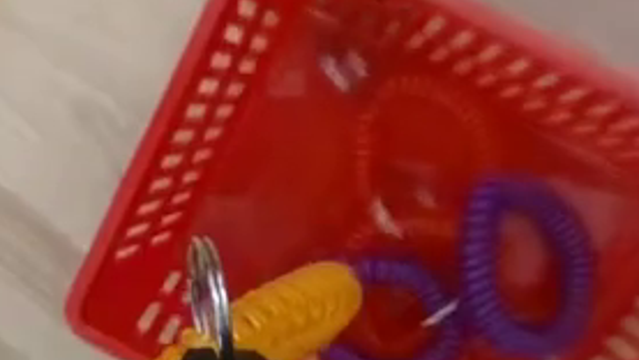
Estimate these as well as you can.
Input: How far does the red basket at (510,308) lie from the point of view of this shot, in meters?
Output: Depth: 0.234 m.
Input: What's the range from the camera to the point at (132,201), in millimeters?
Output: The camera is 180 mm from the point at (132,201).
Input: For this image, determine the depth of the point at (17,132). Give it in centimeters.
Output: Looks like 23.4 cm.
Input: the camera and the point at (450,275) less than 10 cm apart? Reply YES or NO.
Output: NO
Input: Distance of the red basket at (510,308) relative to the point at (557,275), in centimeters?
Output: It's about 1.6 cm.
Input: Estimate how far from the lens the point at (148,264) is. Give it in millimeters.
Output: About 212 mm from the camera.
